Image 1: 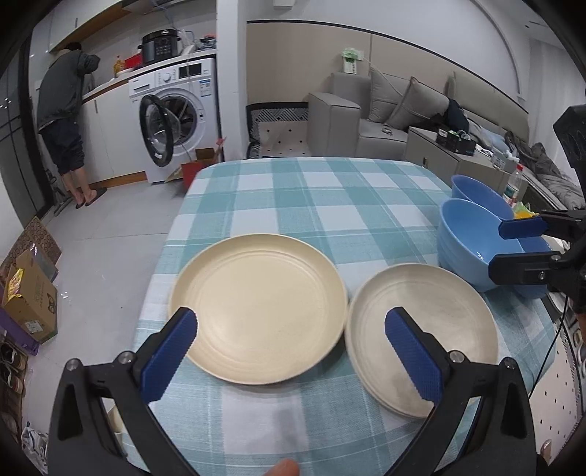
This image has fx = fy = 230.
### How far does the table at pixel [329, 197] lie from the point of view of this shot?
43.9 centimetres

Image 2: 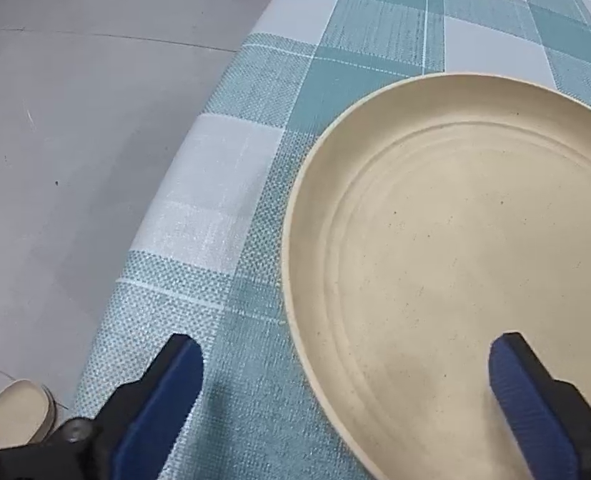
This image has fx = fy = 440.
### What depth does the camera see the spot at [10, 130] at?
82.9 centimetres

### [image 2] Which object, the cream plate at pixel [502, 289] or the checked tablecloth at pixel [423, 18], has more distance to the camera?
the checked tablecloth

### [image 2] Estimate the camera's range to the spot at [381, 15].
25.5 centimetres

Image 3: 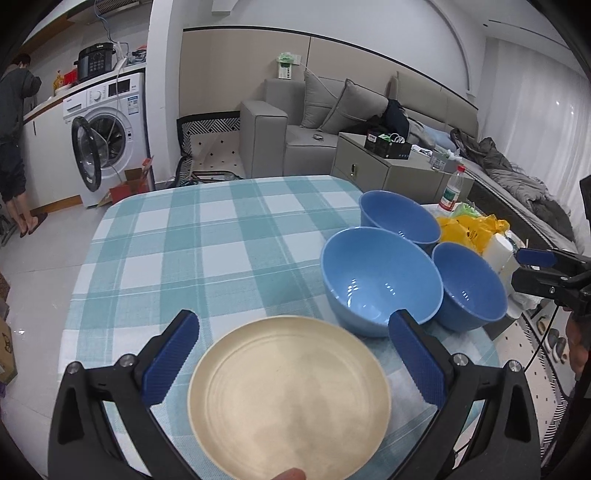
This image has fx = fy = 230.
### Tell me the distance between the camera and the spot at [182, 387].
20.1 centimetres

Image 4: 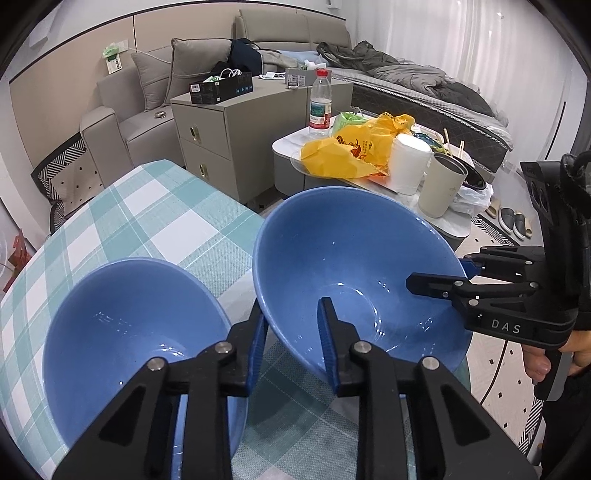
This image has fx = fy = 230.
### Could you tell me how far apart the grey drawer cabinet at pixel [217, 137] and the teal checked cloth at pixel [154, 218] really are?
44.6 centimetres

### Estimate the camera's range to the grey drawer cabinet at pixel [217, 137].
62.9 centimetres

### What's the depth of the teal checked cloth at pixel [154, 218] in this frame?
30.0 centimetres

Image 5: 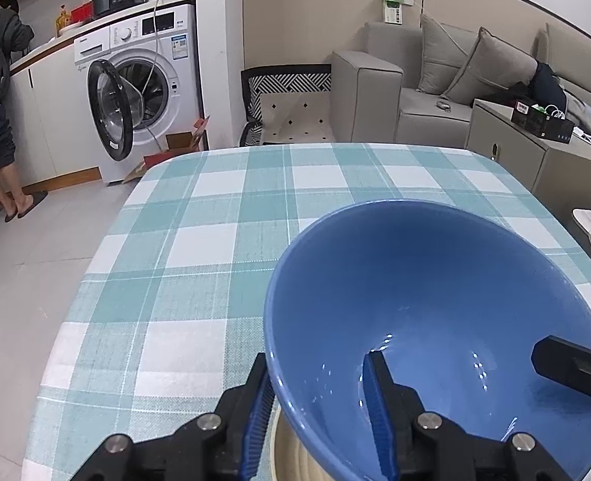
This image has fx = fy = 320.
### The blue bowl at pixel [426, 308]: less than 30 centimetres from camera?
yes

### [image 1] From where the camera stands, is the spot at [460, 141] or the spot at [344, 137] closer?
the spot at [460, 141]

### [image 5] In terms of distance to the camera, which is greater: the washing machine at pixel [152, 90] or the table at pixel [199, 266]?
the washing machine

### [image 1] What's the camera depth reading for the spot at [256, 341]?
22.0 centimetres

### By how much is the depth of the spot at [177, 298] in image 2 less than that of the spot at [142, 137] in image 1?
105.2 centimetres

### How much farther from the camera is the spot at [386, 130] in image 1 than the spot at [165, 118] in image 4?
33.9 centimetres

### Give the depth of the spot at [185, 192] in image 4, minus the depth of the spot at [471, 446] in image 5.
28.2 centimetres

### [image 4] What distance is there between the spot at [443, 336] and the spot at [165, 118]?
131.0 centimetres

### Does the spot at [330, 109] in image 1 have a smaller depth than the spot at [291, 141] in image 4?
no

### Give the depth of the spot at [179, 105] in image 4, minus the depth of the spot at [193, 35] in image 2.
-33.6 centimetres

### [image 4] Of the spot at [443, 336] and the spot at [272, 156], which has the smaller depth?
the spot at [443, 336]

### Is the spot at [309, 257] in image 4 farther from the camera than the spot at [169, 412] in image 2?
yes

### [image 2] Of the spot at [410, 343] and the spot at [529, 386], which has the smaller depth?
the spot at [529, 386]

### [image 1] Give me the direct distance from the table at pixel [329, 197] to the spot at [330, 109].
89.7 centimetres

